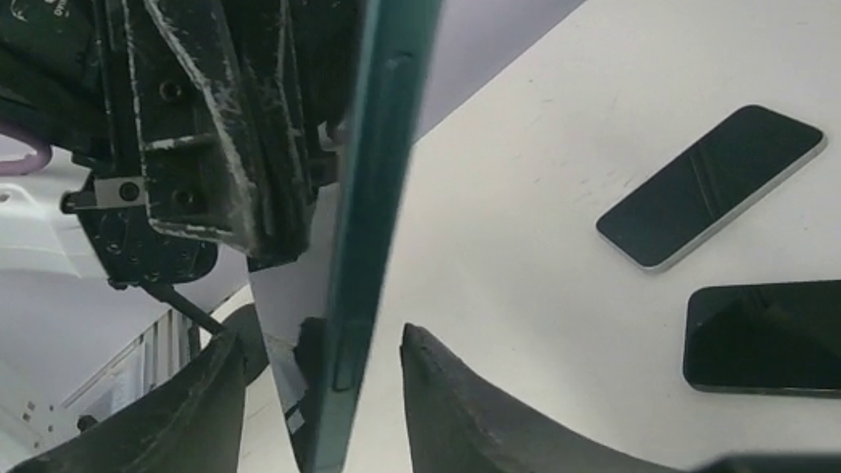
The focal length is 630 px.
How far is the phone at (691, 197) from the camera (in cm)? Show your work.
True size ≈ 14.4 cm
Endpoints: (623, 251), (793, 119)
Size in the image = sqrt((793 - 623)^2 + (251 - 119)^2) = 215 px
Distance from the camera = focal length * true size / size in the image = 630 * 14.4 / 215 = 42.2 cm
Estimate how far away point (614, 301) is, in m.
0.452
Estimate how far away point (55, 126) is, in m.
0.270
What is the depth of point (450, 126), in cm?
71.7
